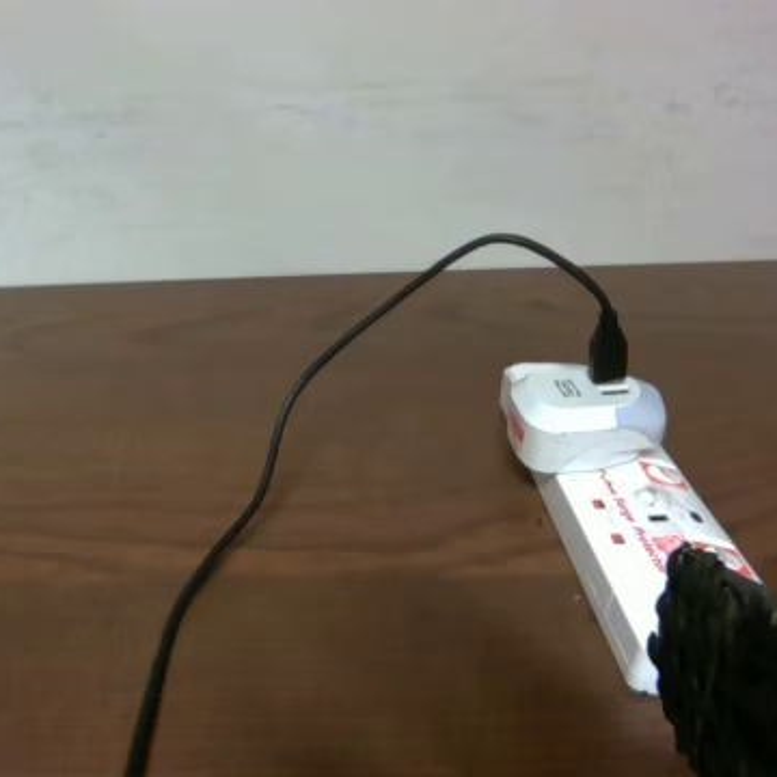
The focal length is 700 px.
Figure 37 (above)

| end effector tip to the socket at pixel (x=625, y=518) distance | 25.4 cm |
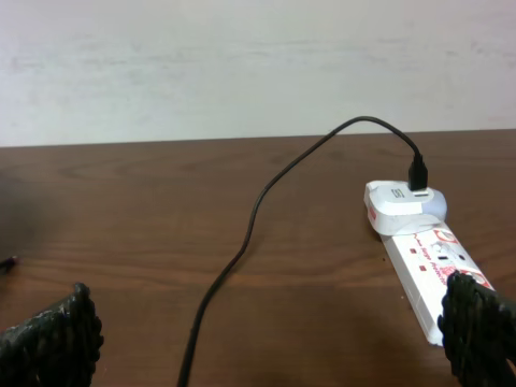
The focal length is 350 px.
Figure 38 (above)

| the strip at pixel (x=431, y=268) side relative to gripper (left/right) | right |
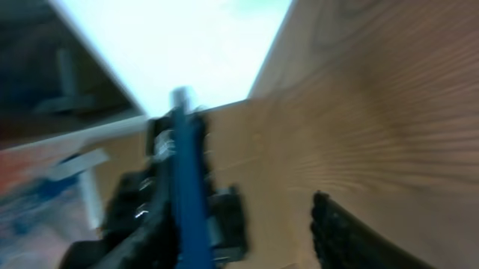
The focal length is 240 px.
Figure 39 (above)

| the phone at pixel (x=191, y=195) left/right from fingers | left 1.8 cm |
